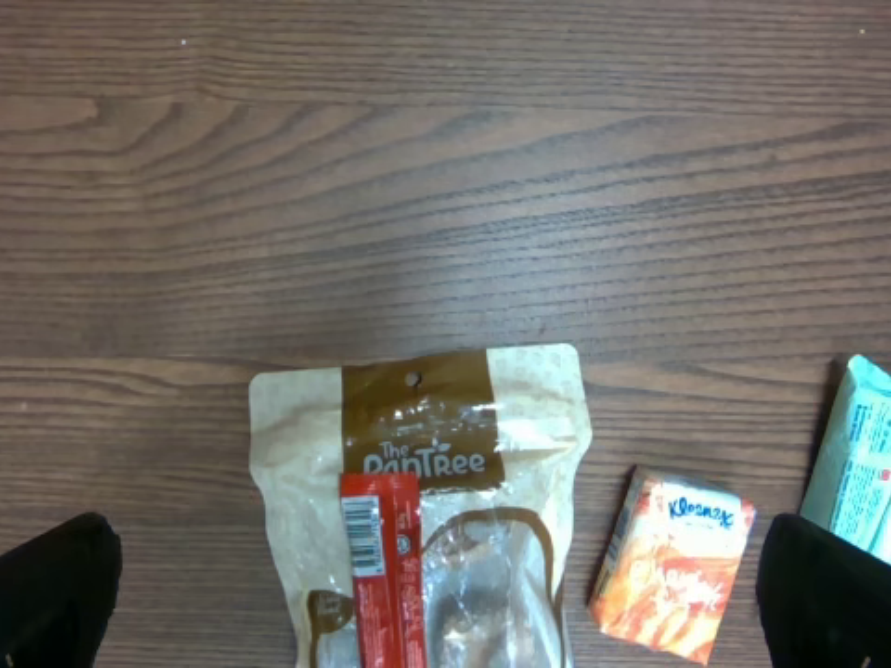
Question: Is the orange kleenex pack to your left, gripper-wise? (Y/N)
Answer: N

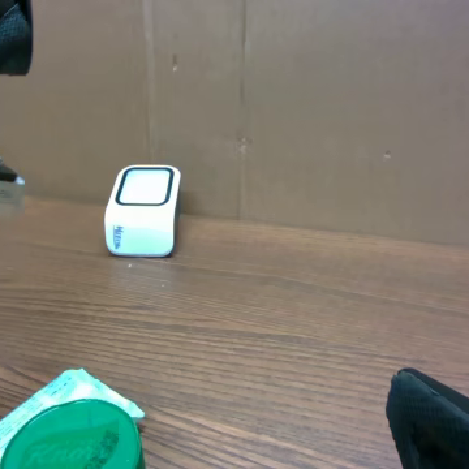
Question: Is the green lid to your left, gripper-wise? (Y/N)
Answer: Y

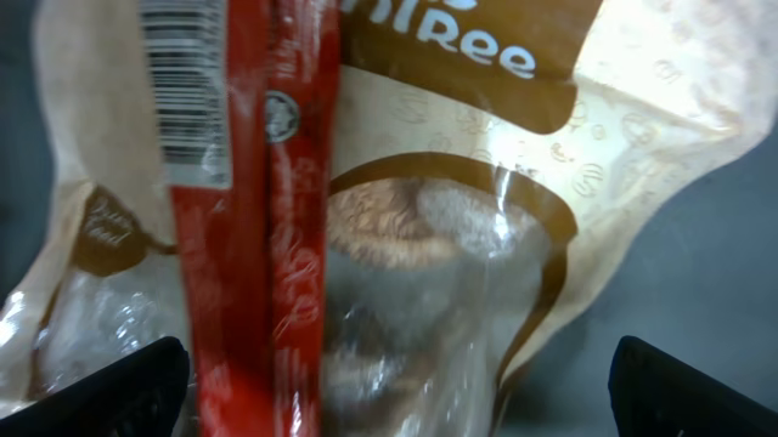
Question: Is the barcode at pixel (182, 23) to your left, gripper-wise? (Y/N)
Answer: Y

